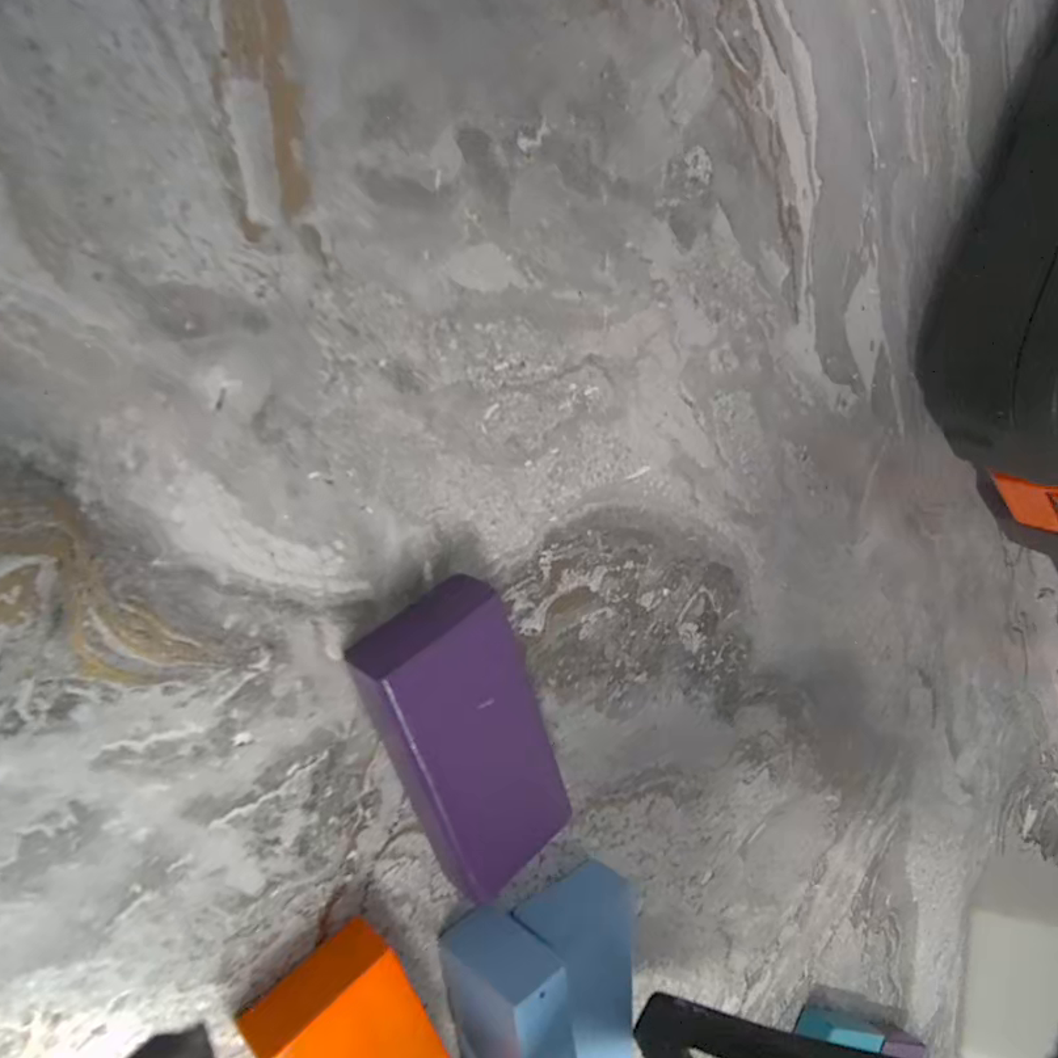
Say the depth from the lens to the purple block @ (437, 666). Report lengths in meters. 0.165
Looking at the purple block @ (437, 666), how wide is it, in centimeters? 3.1
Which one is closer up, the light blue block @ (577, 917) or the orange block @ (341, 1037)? orange block
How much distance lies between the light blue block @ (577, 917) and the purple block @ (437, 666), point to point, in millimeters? 84
